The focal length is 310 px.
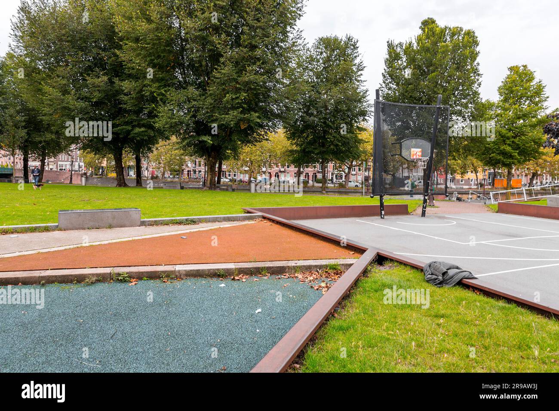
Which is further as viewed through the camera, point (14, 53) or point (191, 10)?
point (14, 53)

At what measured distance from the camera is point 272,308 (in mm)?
4570

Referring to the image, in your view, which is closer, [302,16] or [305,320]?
[305,320]

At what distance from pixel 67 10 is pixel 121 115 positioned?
35.0 ft

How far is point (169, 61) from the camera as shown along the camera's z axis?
27859mm

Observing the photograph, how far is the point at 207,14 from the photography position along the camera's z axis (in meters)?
24.0

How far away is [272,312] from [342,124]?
35.2 m

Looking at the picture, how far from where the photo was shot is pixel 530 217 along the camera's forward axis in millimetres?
19391

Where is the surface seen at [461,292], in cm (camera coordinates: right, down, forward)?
(279, 134, 482)

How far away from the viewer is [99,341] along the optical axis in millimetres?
3561

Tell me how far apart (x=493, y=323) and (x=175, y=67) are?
103 ft

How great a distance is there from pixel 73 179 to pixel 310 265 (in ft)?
182

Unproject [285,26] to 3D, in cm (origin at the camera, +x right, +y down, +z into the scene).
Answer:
(55, -1570, 2764)

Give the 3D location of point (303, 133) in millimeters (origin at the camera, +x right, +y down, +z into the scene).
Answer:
(2933, -8906, 38656)

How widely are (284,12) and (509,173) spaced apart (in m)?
35.3

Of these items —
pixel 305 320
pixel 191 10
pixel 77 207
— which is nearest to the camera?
pixel 305 320

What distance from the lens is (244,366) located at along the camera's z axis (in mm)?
3111

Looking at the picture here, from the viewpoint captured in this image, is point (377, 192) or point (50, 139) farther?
point (50, 139)

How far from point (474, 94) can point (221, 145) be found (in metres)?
27.0

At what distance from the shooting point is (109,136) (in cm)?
3136

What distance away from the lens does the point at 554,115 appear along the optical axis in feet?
91.4

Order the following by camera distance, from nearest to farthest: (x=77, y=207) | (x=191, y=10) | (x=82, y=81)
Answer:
(x=77, y=207) → (x=191, y=10) → (x=82, y=81)

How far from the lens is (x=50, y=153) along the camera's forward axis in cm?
4234
